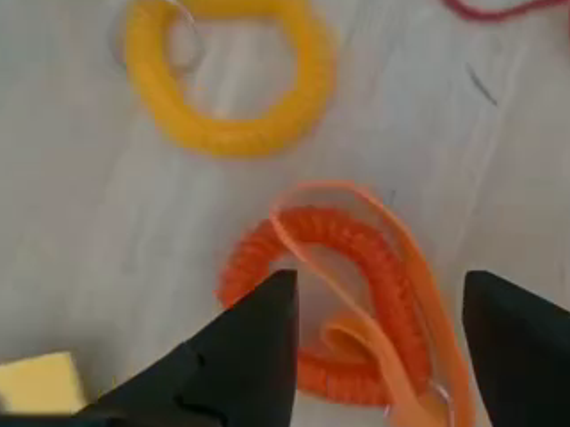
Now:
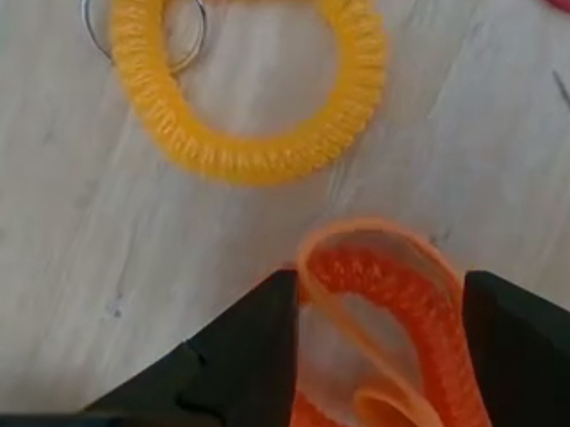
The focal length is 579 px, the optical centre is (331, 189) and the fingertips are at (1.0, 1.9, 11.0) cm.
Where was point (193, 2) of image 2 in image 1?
[187, 23]
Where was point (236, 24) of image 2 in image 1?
[219, 38]
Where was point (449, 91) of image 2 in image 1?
[386, 83]
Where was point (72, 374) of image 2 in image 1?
[93, 326]
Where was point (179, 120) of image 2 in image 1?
[177, 110]
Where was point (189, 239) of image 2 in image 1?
[187, 205]
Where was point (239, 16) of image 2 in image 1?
[222, 33]
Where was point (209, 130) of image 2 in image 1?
[200, 118]
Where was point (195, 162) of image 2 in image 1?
[189, 143]
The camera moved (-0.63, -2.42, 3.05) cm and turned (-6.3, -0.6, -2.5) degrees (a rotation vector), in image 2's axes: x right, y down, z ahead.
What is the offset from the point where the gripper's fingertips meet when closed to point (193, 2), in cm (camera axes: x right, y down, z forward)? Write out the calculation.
In image 1: (187, 23)
Lens distortion: small
Without the rotation = (187, 23) rotated by (6.3, 0.6, 2.5) degrees = (197, -54)
Shift in y = -54 − 2 = -56 px
Pixels from centre = -54 − 189 = -243 px
Depth = (focal length × move down − pixels from centre × move ahead) / shift = (579 × (-2.42) − (-243) × 3.05) / (-56) = (-1401.18 − (-741.15)) / (-56) = -660.03 / (-56) = 11.8 cm
Right of the camera = (x − centre x) × depth / focal length = (193 − 331) × 11.8 / 579 = -2.8 cm
Down from the camera = (y − centre y) × depth / focal length = (2 − 189) × 11.8 / 579 = -3.8 cm
From the fingertips = (right, down, depth) − fingertips = (-2.8, -3.8, 11.8) − (1.0, 1.9, 11.0) = (-3.8, -5.7, 0.8) cm
Between the fingers? no
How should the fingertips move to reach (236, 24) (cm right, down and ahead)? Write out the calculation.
In image 1: (219, 38)
Lens distortion: small
Without the rotation = (219, 38) rotated by (6.3, 0.6, 2.5) degrees = (230, -37)
Shift in y = -37 − 24 = -61 px
Pixels from centre = -37 − 189 = -226 px
Depth = (focal length × move down − pixels from centre × move ahead) / shift = (579 × (-2.42) − (-226) × 3.05) / (-61) = (-1401.18 − (-689.3)) / (-61) = -711.88 / (-61) = 11.7 cm
Right of the camera = (x − centre x) × depth / focal length = (236 − 331) × 11.7 / 579 = -1.9 cm
Down from the camera = (y − centre y) × depth / focal length = (24 − 189) × 11.7 / 579 = -3.3 cm
From the fingertips = (right, down, depth) − fingertips = (-1.9, -3.3, 11.7) − (1.0, 1.9, 11.0) = (-2.9, -5.2, 0.7) cm
Between the fingers? no
